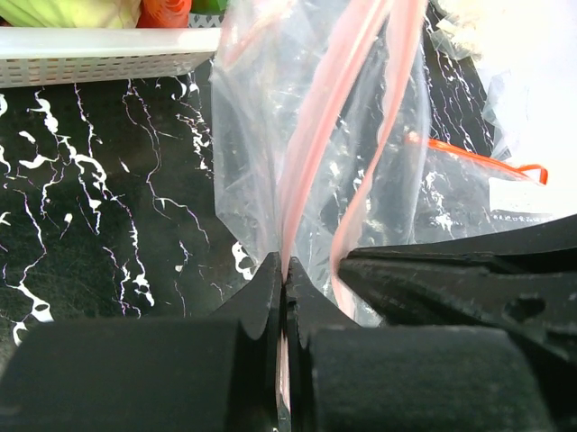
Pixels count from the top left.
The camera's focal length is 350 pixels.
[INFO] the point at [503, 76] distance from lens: 51.6 cm
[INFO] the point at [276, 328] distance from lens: 8.1 cm
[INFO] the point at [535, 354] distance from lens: 7.8 cm
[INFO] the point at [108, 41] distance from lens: 20.2 cm
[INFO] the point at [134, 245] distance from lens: 28.1 cm
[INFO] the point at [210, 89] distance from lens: 35.0 cm
